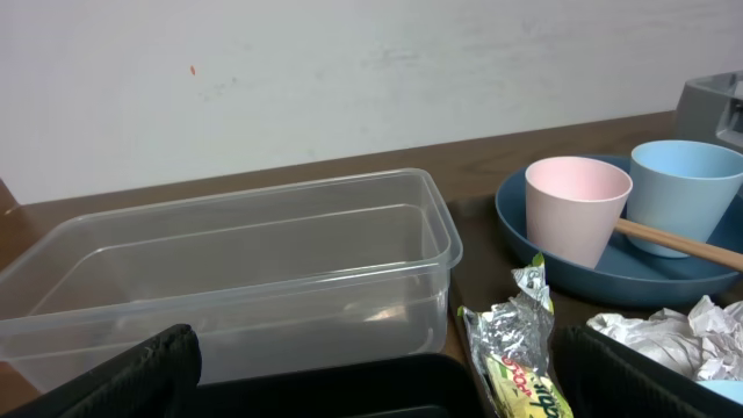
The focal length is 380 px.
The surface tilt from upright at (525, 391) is 73 deg.
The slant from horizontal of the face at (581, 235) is 82 deg.
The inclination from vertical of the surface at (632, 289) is 17 deg.
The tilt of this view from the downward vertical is 59 deg.
